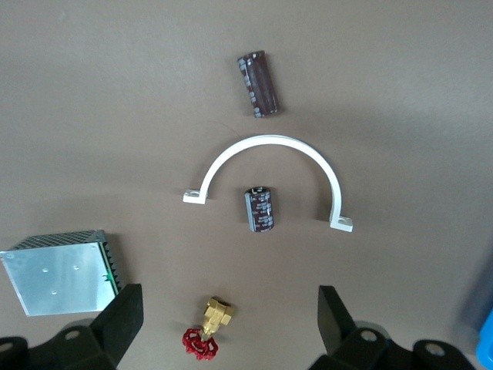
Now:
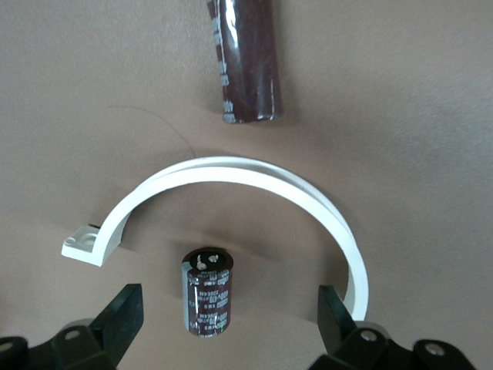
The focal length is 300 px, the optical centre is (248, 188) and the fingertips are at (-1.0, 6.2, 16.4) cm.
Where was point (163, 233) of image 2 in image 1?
[230, 185]
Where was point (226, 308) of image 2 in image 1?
[271, 213]
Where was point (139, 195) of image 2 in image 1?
[218, 163]
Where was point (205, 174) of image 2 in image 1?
[250, 143]
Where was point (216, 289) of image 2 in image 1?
[264, 201]
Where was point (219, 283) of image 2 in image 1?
[265, 198]
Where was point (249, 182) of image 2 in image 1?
[272, 142]
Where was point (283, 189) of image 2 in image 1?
[288, 142]
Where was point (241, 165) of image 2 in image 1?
[266, 136]
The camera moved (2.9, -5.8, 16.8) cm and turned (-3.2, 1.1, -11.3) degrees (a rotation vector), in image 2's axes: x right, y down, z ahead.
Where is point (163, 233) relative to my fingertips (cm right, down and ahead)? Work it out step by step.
Match in image 1: (230, 185)
Lens distortion: small
Corrected for the turn = (230, 185) rotated by (3.2, -1.1, 11.3) degrees = (227, 164)
Disparity in y = 164 − 233 = -69 px
Pixels from centre = 164 − 188 = -24 px
Depth = (focal length × move down − pixels from centre × move ahead) / disparity = (300 × (-5.8) − (-24) × 16.8) / (-69) = (-1740 − (-403.2)) / (-69) = -1336.8 / (-69) = 19.4 cm
Right of the camera = (x − centre x) × depth / focal length = (163 − 248) × 19.4 / 300 = -5.5 cm
Down from the camera = (y − centre y) × depth / focal length = (233 − 188) × 19.4 / 300 = 2.9 cm
Offset = (right, down, depth) − fingertips = (-5.5, 2.9, 19.4) − (-1.0, 6.2, 16.4) = (-4.5, -3.3, 3.0) cm
Between the fingers? no
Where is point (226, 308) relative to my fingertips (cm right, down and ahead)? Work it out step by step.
Match in image 1: (271, 213)
Lens distortion: small
Corrected for the turn = (271, 213) rotated by (3.2, -1.1, 11.3) degrees = (262, 200)
Disparity in y = 200 − 308 = -108 px
Pixels from centre = 200 − 188 = 12 px
Depth = (focal length × move down − pixels from centre × move ahead) / disparity = (300 × (-5.8) − 12 × 16.8) / (-108) = (-1740 − 201.6) / (-108) = -1941.6 / (-108) = 18.0 cm
Right of the camera = (x − centre x) × depth / focal length = (226 − 248) × 18.0 / 300 = -1.3 cm
Down from the camera = (y − centre y) × depth / focal length = (308 − 188) × 18.0 / 300 = 7.2 cm
Offset = (right, down, depth) − fingertips = (-1.3, 7.2, 18.0) − (-1.0, 6.2, 16.4) = (-0.3, 1.0, 1.6) cm
Between the fingers? maybe
